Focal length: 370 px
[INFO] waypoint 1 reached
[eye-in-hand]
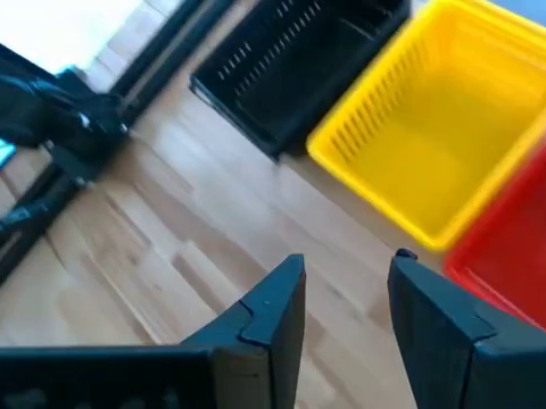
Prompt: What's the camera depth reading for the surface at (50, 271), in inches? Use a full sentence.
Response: The distance from the camera to the surface at (50, 271) is 24.4 inches.

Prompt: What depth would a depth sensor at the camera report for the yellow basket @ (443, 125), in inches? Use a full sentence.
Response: The camera's distance to the yellow basket @ (443, 125) comes out to 12.3 inches.

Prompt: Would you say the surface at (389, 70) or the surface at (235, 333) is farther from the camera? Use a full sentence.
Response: Of the surface at (389, 70) and the surface at (235, 333), the more remote from the camera is the surface at (389, 70).

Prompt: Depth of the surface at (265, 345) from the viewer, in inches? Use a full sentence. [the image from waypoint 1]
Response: The surface at (265, 345) has a depth from the camera of 2.3 inches.

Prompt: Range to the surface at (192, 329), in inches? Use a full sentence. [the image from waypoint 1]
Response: Seen from the camera, the surface at (192, 329) lies at a depth of 19.6 inches.

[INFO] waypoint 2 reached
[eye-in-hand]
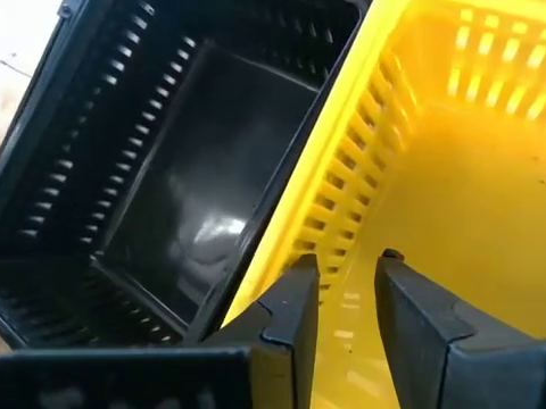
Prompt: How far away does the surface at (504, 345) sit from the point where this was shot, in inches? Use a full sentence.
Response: The photo places the surface at (504, 345) at a depth of 2.1 inches.

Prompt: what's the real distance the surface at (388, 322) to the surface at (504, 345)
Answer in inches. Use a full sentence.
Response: From the surface at (388, 322) to the surface at (504, 345) it is 1.4 inches.

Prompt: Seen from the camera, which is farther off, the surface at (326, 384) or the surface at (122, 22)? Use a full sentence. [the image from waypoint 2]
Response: Comparing how far the surface at (326, 384) and the surface at (122, 22) are from the camera, the farther is the surface at (122, 22).

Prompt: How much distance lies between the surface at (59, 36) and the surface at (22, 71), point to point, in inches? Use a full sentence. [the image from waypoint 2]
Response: The surface at (59, 36) and the surface at (22, 71) are 14.9 inches apart.

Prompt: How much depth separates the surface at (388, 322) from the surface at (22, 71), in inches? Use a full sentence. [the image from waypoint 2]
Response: Measured from the camera, the surface at (22, 71) sits behind the surface at (388, 322) by 16.4 inches.

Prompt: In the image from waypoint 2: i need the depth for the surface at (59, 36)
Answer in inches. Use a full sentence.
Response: The distance from the camera to the surface at (59, 36) is 7.9 inches.

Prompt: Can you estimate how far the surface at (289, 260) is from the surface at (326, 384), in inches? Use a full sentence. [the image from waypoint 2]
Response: Measured point to point, the surface at (326, 384) and the surface at (289, 260) are 2.8 inches apart.

